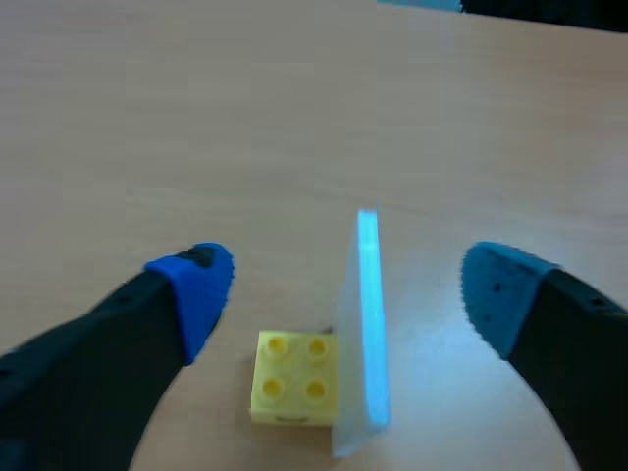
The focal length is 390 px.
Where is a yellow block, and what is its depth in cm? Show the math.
Position in the image: (291, 392)
Edge pixels: (292, 425), (297, 332)
Size in the image = sqrt((297 - 292)^2 + (425 - 332)^2) = 93 px
Actual size: about 3.7 cm
Distance from the camera = focal length * actual size / size in the image = 390 * 3.7 / 93 = 15.5 cm
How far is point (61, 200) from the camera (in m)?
0.22
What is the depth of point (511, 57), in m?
0.34
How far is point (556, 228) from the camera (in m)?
0.23
